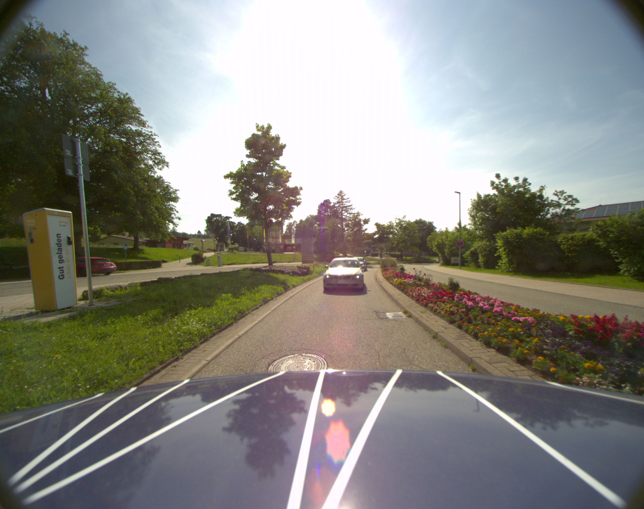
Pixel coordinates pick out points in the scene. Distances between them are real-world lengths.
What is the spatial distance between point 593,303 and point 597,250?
25.6 feet

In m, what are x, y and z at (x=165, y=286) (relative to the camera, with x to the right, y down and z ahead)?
(-5.29, 1.00, 7.59)

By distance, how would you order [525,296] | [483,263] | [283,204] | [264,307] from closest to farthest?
1. [264,307]
2. [525,296]
3. [283,204]
4. [483,263]

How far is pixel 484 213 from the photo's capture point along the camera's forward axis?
65.8ft

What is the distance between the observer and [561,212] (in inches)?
729

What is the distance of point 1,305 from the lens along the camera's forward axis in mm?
6770

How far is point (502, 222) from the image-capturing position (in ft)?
61.9

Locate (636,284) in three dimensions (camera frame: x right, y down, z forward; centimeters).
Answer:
(1260, 111, 908)

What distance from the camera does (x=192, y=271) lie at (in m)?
24.2

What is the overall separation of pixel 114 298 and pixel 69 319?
177 cm

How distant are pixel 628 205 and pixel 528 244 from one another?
4148 cm

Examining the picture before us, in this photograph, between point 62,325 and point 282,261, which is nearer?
point 62,325

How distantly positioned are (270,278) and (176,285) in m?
4.73

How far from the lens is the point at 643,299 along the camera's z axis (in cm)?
739

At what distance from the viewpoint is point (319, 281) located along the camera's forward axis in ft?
47.1

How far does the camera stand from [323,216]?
253 feet

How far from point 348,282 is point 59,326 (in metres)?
8.38

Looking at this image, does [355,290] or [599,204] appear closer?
[355,290]

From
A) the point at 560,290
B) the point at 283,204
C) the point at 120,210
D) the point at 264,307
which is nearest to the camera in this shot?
the point at 264,307

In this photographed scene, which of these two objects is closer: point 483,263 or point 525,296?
point 525,296

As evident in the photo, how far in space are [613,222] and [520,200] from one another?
11.6 m

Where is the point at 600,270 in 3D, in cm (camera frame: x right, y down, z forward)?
(1491, 74, 1215)

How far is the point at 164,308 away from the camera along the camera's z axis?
528 cm
